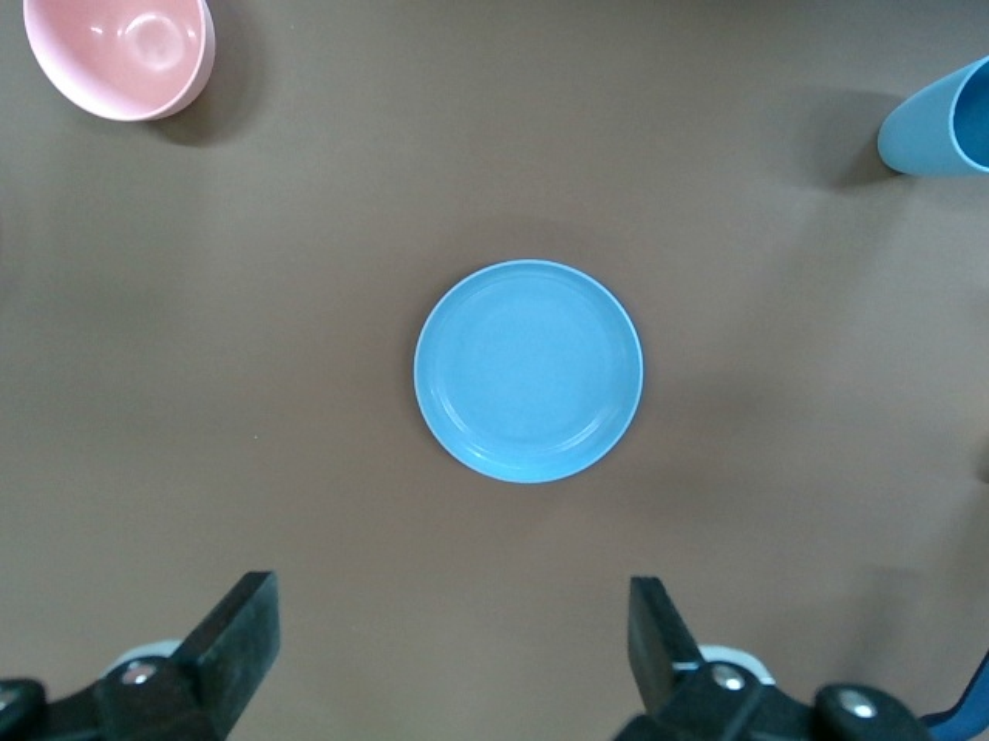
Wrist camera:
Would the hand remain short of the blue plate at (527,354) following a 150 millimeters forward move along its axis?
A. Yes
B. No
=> A. Yes
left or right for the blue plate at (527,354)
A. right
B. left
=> A. right
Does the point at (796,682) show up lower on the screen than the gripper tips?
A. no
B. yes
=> B. yes
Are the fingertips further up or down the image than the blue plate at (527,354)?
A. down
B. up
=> A. down
